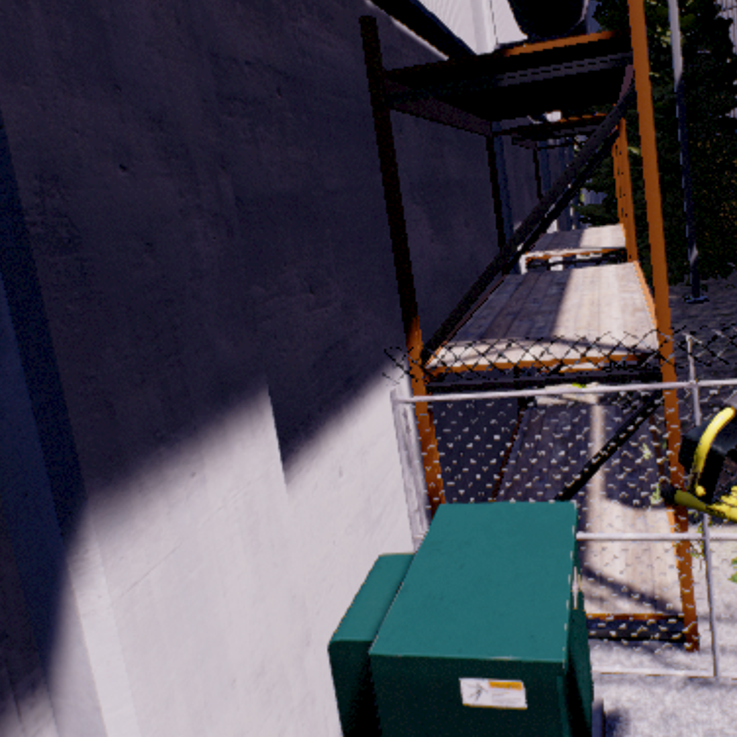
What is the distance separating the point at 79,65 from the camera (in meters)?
1.77

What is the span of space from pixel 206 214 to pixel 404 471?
2.79 m

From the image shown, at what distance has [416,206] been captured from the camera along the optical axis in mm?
5247

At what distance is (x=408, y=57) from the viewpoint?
5248 mm

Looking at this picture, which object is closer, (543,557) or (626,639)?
(543,557)

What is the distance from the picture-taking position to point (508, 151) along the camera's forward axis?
355 inches

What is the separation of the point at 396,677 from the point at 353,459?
3.94 feet

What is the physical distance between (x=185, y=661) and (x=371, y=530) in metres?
1.99

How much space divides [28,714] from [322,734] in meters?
1.39

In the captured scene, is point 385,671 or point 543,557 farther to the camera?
point 543,557

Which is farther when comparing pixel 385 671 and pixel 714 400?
pixel 714 400

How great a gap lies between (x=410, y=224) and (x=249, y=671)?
3500 millimetres

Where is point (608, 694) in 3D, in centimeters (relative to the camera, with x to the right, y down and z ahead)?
(169, 221, 450)

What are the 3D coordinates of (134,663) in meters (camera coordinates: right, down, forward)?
(-0.61, 0.77, 1.98)

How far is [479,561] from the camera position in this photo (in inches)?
138

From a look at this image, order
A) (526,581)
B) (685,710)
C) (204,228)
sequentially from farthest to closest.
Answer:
(685,710) > (526,581) > (204,228)

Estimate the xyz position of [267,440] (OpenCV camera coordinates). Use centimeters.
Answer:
(-37, 25, 262)

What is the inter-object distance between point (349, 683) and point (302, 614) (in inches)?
35.6

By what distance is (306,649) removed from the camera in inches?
113

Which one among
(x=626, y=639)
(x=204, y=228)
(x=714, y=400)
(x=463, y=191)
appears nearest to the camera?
(x=204, y=228)

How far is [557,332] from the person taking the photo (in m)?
5.16

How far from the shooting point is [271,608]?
8.61 feet

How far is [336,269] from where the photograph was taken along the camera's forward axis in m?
3.73
